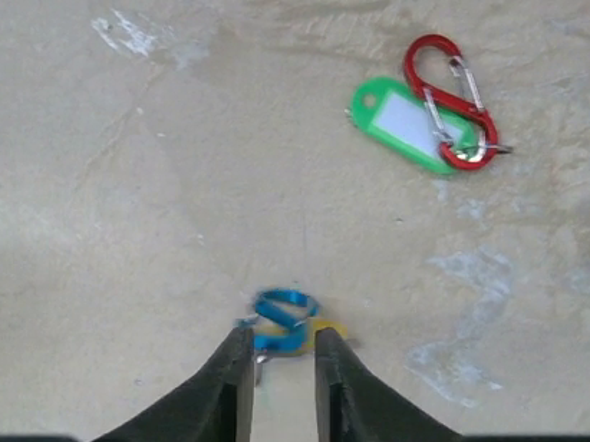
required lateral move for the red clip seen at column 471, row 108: Right
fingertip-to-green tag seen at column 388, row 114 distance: 10 centimeters
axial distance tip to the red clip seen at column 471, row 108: 9 centimeters
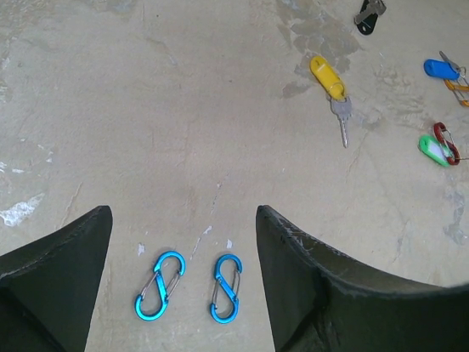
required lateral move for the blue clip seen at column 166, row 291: Left
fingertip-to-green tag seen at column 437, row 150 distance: 34 centimeters
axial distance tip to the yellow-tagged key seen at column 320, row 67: 20 centimeters
